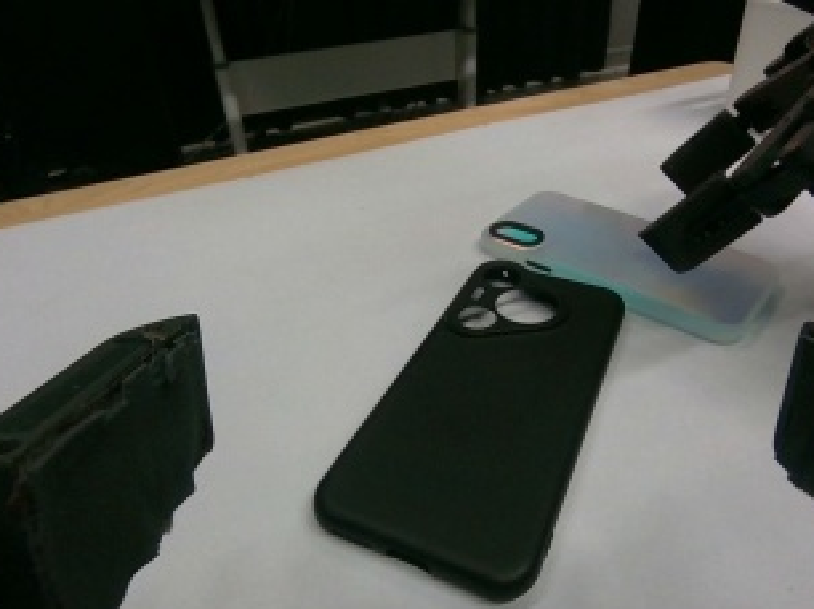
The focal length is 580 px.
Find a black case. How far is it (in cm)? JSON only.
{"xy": [474, 421], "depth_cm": 21.5}
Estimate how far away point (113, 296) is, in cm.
30.2
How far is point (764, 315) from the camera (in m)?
0.28
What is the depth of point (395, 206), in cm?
37.7
